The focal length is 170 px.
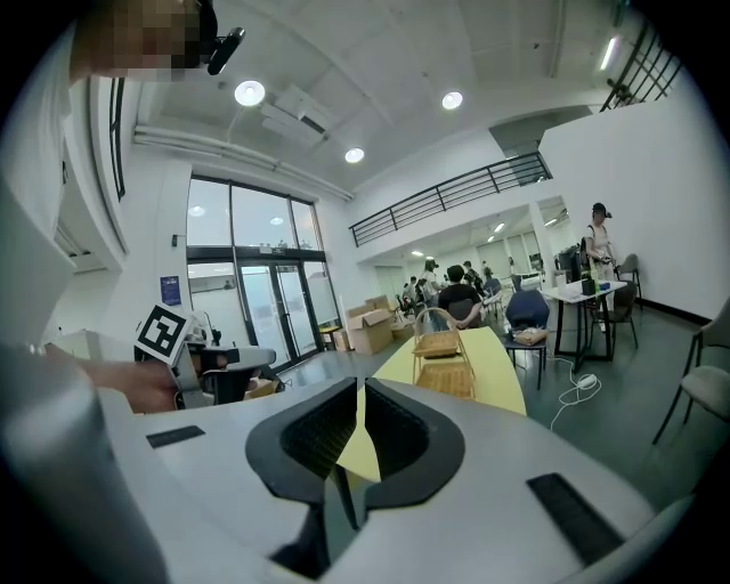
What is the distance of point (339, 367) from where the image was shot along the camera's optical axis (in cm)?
299.0

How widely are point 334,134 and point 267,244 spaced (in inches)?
129.70

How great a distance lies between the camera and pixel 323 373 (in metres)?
2.877

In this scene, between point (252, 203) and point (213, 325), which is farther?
point (252, 203)

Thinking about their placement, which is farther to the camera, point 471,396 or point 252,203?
point 252,203

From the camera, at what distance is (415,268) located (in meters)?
6.921

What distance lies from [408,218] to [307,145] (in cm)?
339.6

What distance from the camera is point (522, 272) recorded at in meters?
5.253

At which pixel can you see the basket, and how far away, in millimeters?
[445, 350], 506 millimeters

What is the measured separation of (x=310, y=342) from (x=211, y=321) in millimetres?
2215

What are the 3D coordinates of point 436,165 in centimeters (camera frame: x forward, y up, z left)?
(395.2, 356.6, -207.4)

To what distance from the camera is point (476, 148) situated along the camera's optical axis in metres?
3.316

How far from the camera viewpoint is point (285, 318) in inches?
142.18

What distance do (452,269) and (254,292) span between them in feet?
11.550

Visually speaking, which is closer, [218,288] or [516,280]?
[218,288]

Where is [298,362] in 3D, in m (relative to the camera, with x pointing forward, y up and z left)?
(3.618, -1.528, 1.420)

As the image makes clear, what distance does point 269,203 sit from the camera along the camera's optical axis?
146.90 inches

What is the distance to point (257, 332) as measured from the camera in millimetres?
3067
